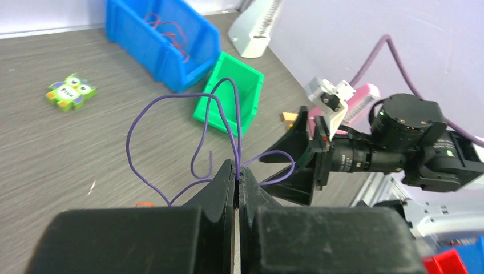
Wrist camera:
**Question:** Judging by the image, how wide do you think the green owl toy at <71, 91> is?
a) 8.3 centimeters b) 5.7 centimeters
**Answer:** b

